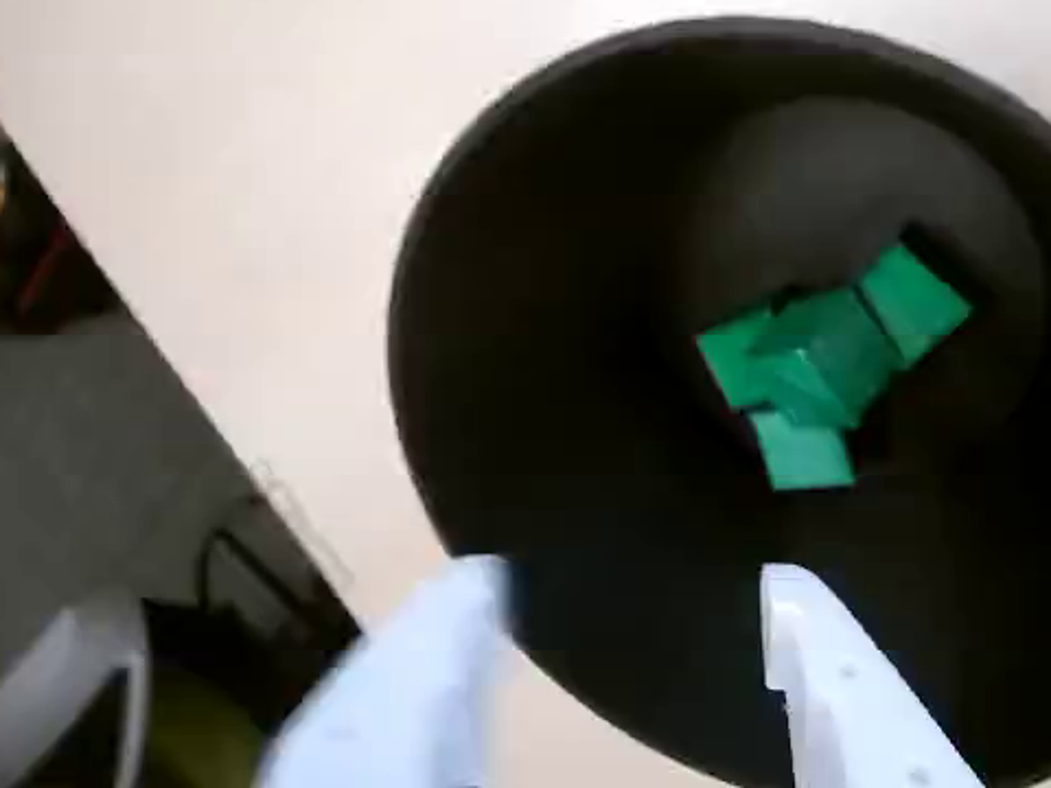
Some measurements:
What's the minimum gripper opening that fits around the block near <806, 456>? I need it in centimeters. About 2.3cm.
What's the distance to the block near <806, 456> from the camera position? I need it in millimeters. About 214mm.
